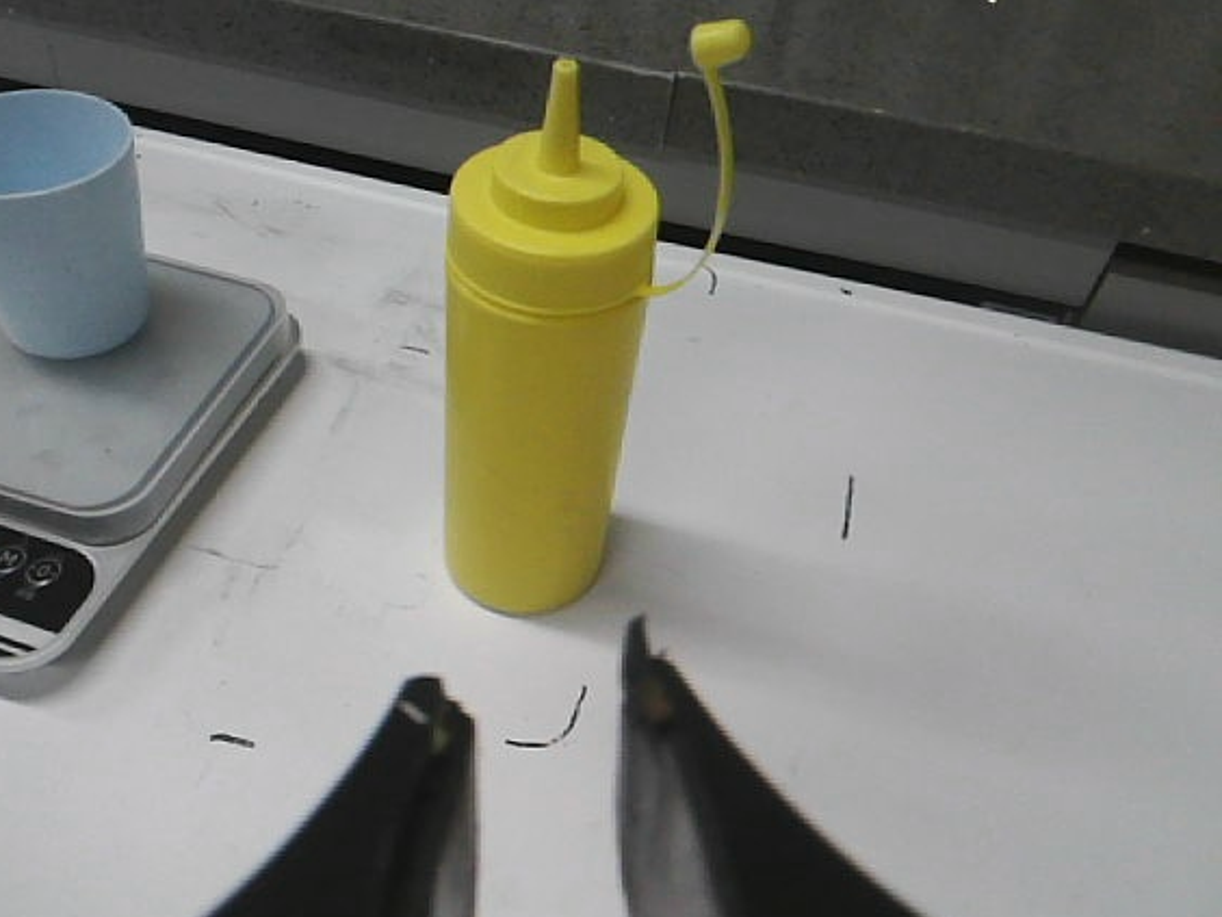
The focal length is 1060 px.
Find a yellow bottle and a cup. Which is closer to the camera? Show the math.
Yellow bottle: at (555, 215), depth ~ 29.0 cm
Cup: at (24, 172), depth ~ 42.0 cm
Comparison: 29.0 < 42.0
Answer: yellow bottle
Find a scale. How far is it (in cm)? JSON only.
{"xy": [11, 482], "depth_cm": 38.6}
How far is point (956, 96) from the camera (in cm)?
51.8
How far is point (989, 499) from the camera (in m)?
0.463
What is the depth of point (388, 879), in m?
0.074
